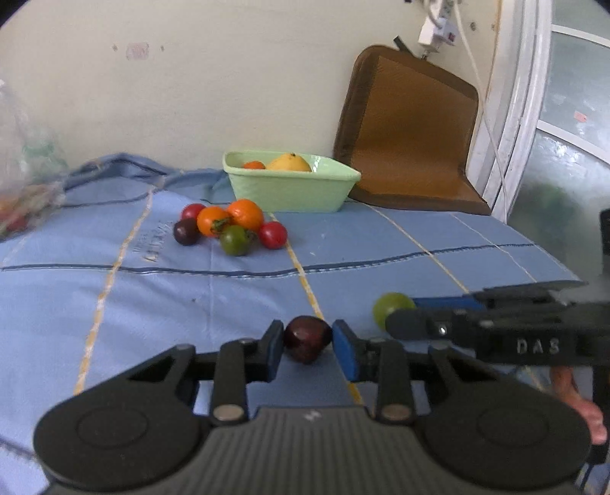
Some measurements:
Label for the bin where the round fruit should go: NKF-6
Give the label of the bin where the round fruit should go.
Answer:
The round fruit should go in the bin labelled NKF-6.
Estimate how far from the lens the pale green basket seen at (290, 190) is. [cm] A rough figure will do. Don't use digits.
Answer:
thirty-two centimetres
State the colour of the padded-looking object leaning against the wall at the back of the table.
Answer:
The object leaning against the wall is brown.
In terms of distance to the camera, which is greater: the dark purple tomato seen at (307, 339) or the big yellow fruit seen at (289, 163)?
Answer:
the big yellow fruit
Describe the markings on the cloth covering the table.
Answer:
The cloth has yellowish and dark lines running across it.
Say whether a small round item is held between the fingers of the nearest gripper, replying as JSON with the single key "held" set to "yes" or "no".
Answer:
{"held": "yes"}
